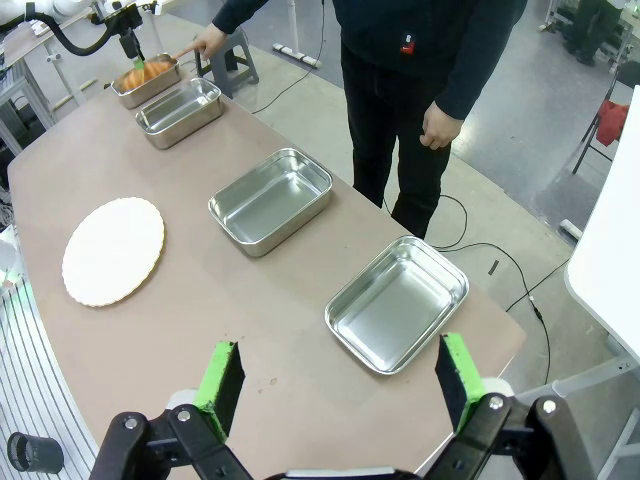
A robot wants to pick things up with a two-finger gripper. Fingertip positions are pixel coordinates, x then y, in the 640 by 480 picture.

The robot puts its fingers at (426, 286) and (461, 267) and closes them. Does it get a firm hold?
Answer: Yes

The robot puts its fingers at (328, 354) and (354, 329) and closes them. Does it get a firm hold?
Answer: Yes

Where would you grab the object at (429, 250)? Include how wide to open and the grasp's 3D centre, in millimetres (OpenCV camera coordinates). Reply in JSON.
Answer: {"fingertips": [[424, 321], [441, 340]], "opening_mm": 37, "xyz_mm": [158, 118, 482]}

